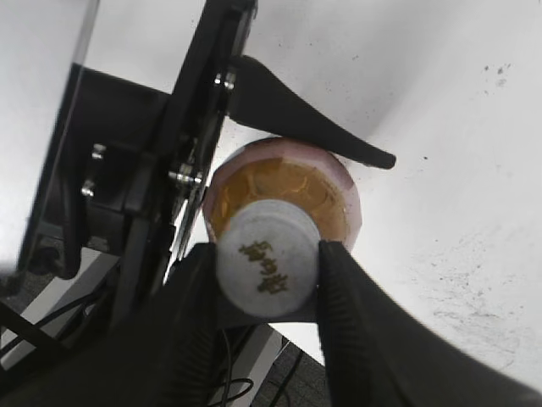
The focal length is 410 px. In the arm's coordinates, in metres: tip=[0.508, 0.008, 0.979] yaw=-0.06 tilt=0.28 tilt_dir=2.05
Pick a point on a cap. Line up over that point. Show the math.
Cap: pixel (267, 267)
Spot straight below the gripper: (269, 275)
Offset right in the image ≈ 0.002 m
Offset up in the image ≈ 0.008 m
Image right, in the arm's axes = (cos(yaw), sin(yaw)) = (cos(-0.06), sin(-0.06)) = (0.998, -0.060)
Image up, in the arm's axes = (-sin(yaw), cos(yaw)) = (0.060, 0.998)
Move = offset right × image right + offset up × image up = 0.002 × (0.998, -0.060) + 0.008 × (0.060, 0.998) = (0.002, 0.008) m
Goal = tip + move = (0.508, 0.008) + (0.002, 0.008) = (0.510, 0.016) m
Length of the move = √(0.002² + 0.008²) = 0.008 m
Lined up before moving (within 0.02 m)? 0.008 < 0.02, so yes
